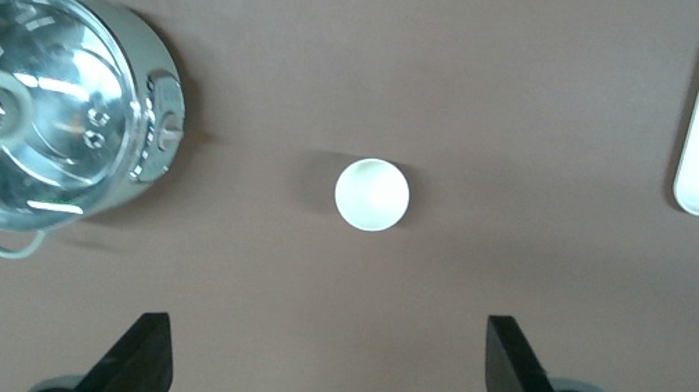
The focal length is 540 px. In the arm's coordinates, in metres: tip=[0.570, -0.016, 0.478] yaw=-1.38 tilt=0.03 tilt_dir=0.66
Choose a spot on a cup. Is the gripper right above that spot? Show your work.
Cup: at (372, 192)
Spot straight below the gripper: (359, 179)
Error right in the picture: about 0.014 m
Error up in the picture: about -0.014 m
Picture right, in the arm's axes = (cos(yaw), sin(yaw)) = (cos(-1.38), sin(-1.38)) = (0.190, -0.982)
Picture up, in the arm's axes = (-sin(yaw), cos(yaw)) = (0.982, 0.190)
Move = error right * picture right + error up * picture up = 0.014 * (0.190, -0.982) + (-0.014) * (0.982, 0.190) = (-0.011, -0.016) m
Target = tip + move = (0.570, -0.016) + (-0.011, -0.016) = (0.559, -0.032) m
Length of the move = sqrt((-0.011)^2 + (-0.016)^2) = 0.019 m
Lined up (within 0.02 m)? 0.019 < 0.02, so yes
